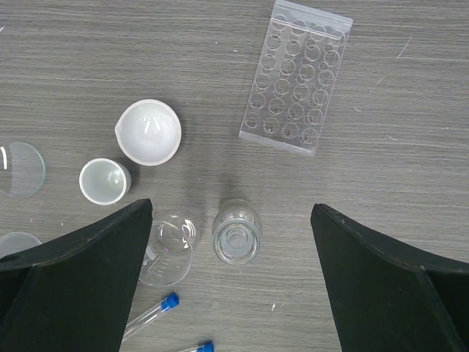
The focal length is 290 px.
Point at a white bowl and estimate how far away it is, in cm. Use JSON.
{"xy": [149, 126], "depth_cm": 29.0}
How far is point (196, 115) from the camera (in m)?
0.305
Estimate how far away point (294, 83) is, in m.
0.300
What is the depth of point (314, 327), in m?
0.318
